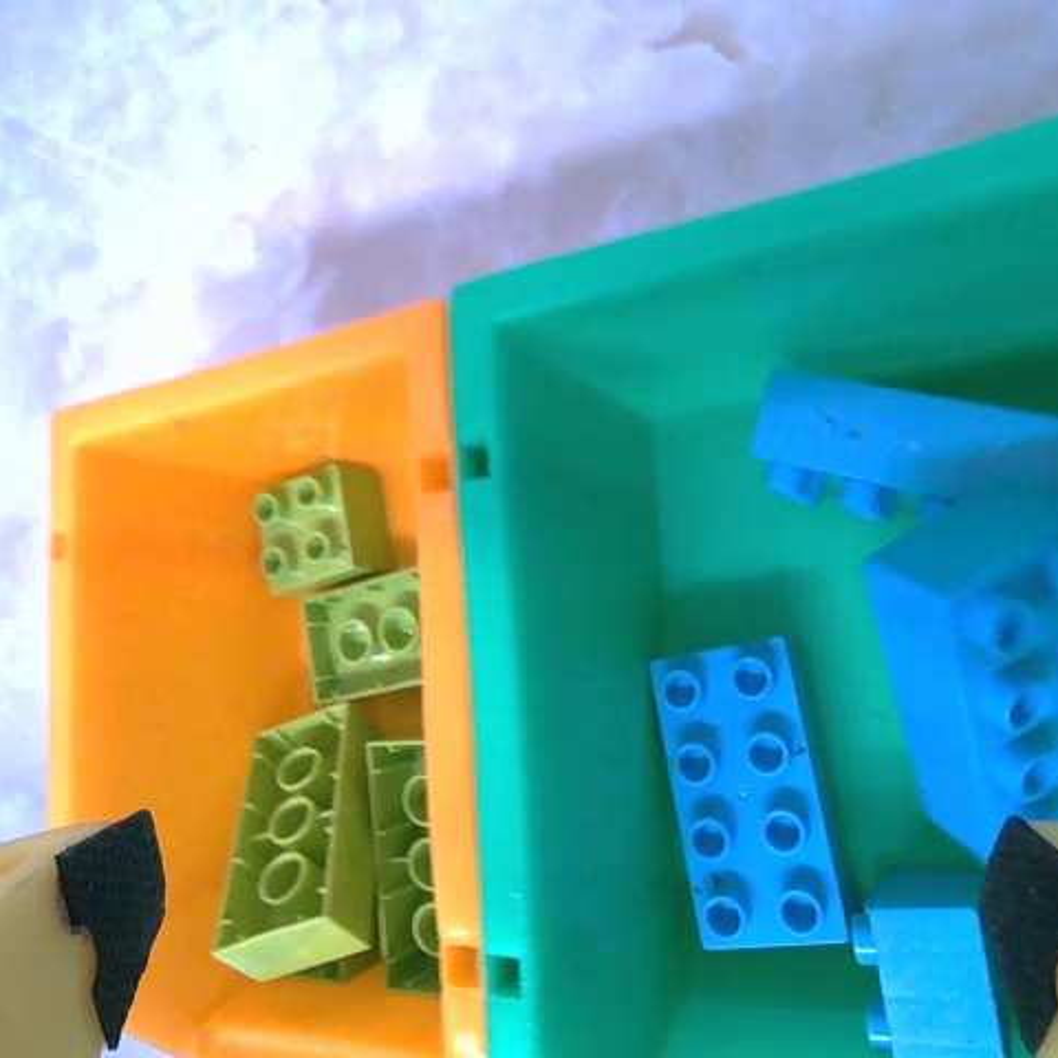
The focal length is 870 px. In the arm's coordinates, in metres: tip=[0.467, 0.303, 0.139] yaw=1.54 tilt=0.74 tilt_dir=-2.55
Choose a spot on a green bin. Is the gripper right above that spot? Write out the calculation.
Green bin: pixel (574, 662)
Going straight down, the gripper lands at: (793, 758)
Gap right in the picture ≈ -0.034 m
Gap up in the picture ≈ 0.021 m
Picture right, in the arm's axes = (cos(yaw), sin(yaw)) = (cos(1.54), sin(1.54)) = (0.031, 1.000)
Picture up, in the arm's axes = (-sin(yaw), cos(yaw)) = (-1.000, 0.031)
Move = gap right × picture right + gap up × picture up = -0.034 × (0.031, 1.000) + 0.021 × (-1.000, 0.031) = (-0.022, -0.033) m
New position = tip + move = (0.467, 0.303) + (-0.022, -0.033) = (0.445, 0.270) m
Distance to move = √((-0.022)² + (-0.033)²) = 0.040 m
Lined up (within 0.02 m)? 0.040 ≥ 0.02, so no
